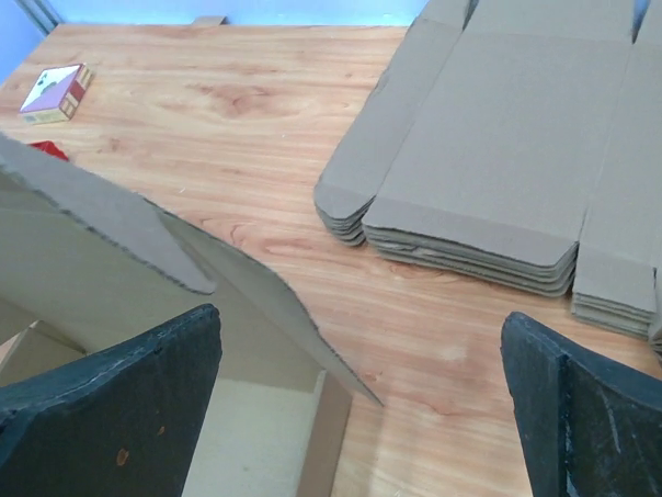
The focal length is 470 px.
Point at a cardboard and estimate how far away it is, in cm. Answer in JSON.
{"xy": [49, 249], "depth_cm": 24.8}
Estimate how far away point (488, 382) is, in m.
0.345
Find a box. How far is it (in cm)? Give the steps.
Pixel: (56, 95)
Edge pixels: (39, 123), (74, 65)
Apparent size = sqrt((74 - 39)^2 + (123 - 65)^2) = 68 px
Real size: about 9.6 cm
Depth = focal length * real size / apparent size = 470 * 9.6 / 68 = 66.4 cm
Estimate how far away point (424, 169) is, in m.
0.441
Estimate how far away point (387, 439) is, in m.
0.337
